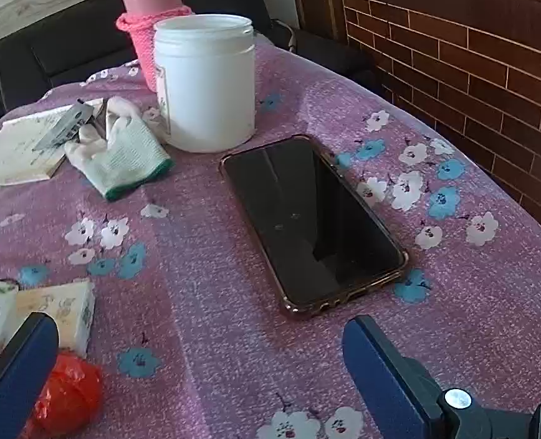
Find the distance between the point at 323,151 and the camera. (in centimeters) It's 29.6 cm away.
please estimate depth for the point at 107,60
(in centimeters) The camera is 122.1 cm from the point at 107,60.
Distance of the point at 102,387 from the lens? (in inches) Estimated at 6.6 in.
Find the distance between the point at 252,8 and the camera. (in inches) About 52.7 in.
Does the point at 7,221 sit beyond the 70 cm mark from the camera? no
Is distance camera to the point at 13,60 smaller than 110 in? yes
